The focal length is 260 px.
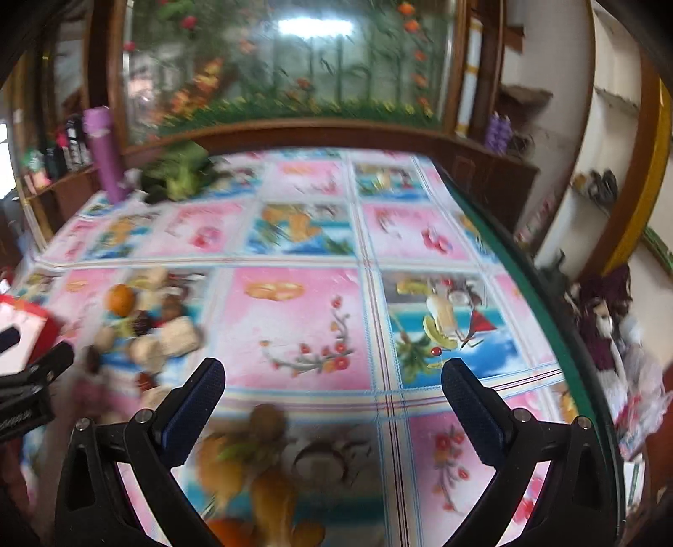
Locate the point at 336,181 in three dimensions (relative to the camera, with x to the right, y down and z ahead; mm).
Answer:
(5, -175, 418)

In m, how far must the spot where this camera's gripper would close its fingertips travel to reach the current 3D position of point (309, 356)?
0.063

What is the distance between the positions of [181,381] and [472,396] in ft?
0.609

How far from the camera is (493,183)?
3.649ft

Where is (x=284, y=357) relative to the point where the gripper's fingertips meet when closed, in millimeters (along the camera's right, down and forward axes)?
(-37, 18, 55)

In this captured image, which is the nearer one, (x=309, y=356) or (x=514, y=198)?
(x=309, y=356)

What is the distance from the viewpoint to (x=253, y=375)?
0.564ft

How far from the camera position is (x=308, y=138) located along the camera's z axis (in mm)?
1071

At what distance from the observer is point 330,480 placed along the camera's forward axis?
12.2cm

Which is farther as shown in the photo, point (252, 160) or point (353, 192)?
point (252, 160)

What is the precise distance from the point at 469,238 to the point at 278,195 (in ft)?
0.947

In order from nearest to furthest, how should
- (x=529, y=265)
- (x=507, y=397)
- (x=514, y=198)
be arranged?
(x=507, y=397), (x=529, y=265), (x=514, y=198)

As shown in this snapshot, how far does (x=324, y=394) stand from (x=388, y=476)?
0.233ft

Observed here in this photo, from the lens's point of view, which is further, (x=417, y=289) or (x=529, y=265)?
(x=529, y=265)

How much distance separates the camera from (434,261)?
27.8 centimetres

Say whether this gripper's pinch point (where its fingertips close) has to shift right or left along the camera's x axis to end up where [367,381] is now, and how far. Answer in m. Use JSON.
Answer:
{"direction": "right", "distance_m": 0.023}

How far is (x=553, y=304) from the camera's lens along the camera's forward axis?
0.744ft

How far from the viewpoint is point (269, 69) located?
885 millimetres

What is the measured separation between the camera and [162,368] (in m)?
0.162

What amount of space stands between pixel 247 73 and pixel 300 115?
0.357 metres

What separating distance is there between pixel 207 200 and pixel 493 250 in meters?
0.436

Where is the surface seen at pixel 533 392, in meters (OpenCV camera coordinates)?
(0.173, 0.093, 0.159)

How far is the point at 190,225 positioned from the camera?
311 millimetres

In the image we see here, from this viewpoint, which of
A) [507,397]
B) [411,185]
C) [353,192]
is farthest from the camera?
[411,185]

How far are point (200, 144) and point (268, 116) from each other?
36.1 centimetres

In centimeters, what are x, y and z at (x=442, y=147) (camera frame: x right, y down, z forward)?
(56.8, -71.2, 112.6)

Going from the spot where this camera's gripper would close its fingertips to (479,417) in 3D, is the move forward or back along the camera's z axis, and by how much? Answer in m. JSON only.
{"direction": "back", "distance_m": 0.059}
